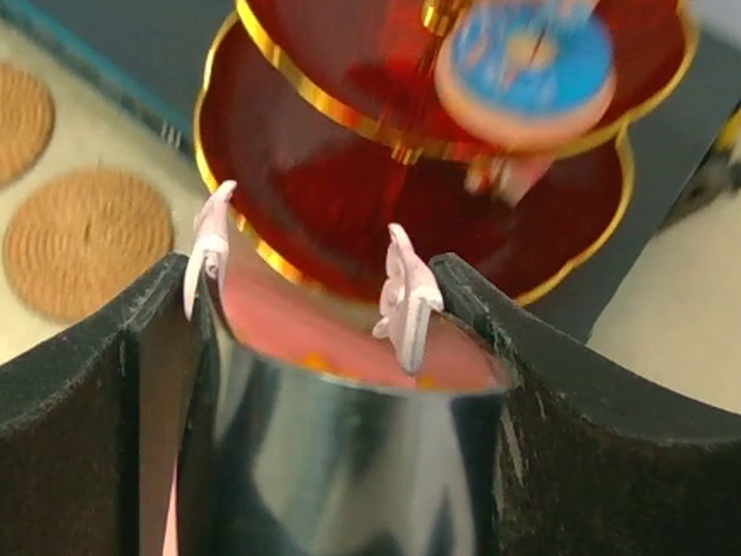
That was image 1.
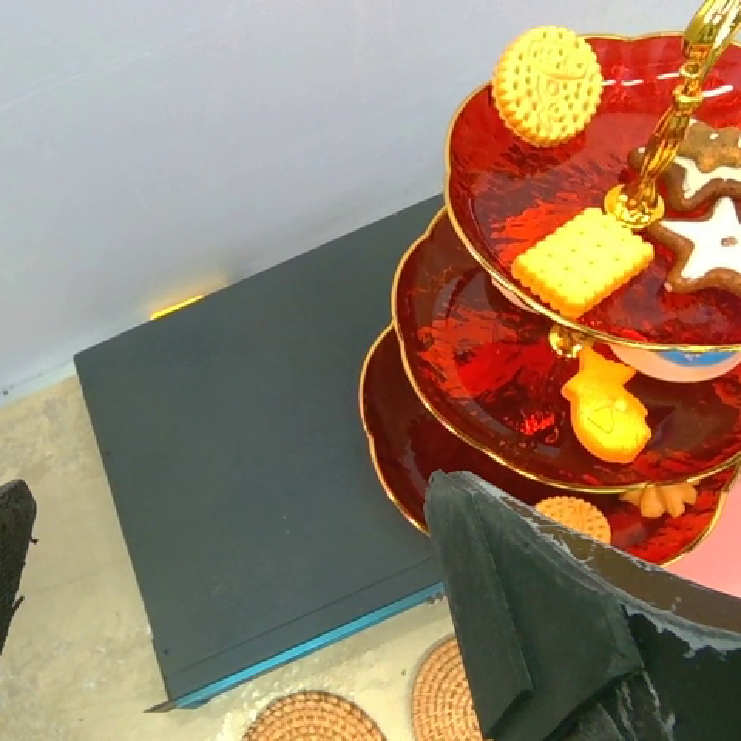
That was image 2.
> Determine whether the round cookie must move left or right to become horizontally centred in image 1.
Right
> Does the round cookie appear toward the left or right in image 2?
Right
